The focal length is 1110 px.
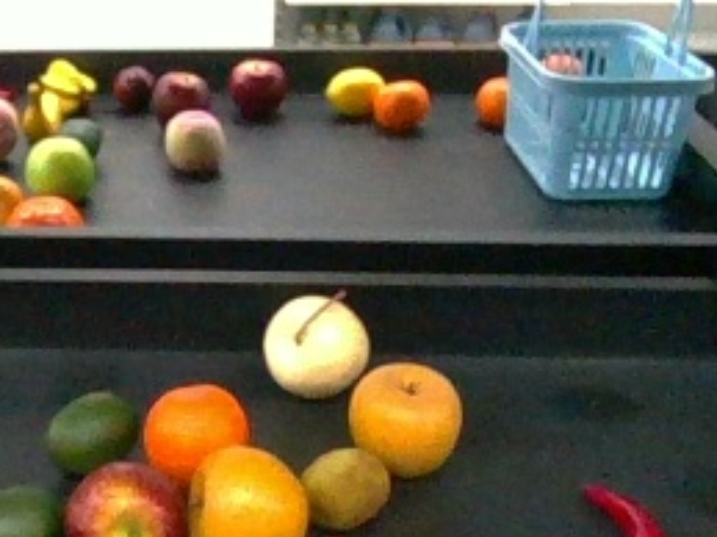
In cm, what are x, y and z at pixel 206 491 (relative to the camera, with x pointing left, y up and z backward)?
(10.2, -14.9, -72.5)

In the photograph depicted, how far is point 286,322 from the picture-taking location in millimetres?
981

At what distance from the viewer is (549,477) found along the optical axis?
869 millimetres

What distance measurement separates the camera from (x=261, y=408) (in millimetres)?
956

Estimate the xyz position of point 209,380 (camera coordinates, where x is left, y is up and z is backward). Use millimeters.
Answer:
(136, -102, -991)

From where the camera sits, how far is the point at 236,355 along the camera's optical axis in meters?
1.04

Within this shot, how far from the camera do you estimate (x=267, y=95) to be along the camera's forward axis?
1833mm

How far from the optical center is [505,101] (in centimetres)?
181.0

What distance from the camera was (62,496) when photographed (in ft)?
2.66

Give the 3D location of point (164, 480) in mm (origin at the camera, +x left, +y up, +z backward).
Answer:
(132, -144, -732)

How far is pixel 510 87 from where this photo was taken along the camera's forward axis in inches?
66.99

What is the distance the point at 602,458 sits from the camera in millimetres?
901
